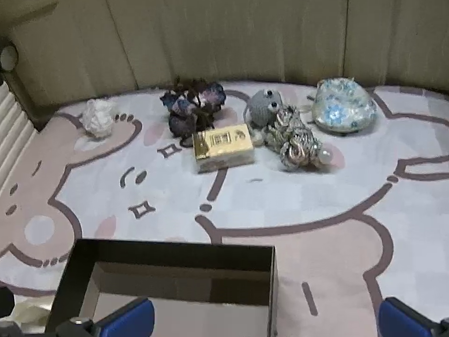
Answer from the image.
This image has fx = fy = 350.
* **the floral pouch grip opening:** 8.9 centimeters.
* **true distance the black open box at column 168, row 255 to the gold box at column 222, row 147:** 16.2 centimeters.
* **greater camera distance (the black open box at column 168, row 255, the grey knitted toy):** The grey knitted toy.
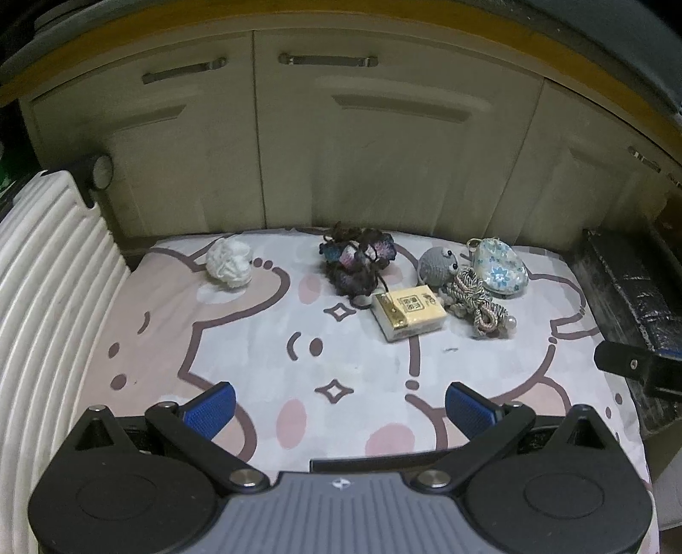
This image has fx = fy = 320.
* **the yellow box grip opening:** 5.5 centimeters.
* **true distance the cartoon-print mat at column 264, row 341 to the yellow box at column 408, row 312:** 15.8 centimeters.
